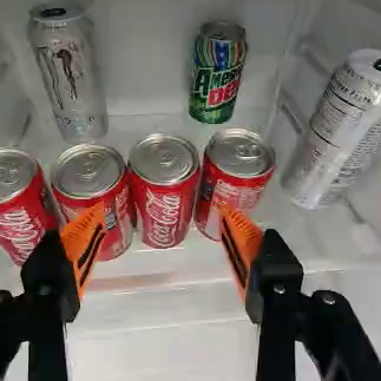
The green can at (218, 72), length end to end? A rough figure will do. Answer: 13 centimetres
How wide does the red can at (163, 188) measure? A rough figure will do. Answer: 5 centimetres
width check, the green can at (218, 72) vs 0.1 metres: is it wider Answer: no
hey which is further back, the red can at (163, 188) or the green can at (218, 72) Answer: the green can
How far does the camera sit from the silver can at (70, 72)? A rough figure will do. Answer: 29 centimetres
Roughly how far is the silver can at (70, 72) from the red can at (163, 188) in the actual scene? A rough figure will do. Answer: 17 centimetres
